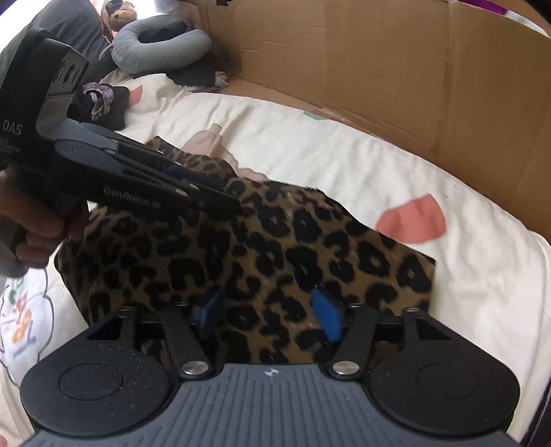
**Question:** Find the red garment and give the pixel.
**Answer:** This photo doesn't show any red garment.

**Question:** From where this photo was taken, how far away is the grey neck pillow at pixel (162, 44)?
**Answer:** 17.3 inches

**Question:** Where in the image can you see the leopard-print garment?
**Answer:** (275, 247)

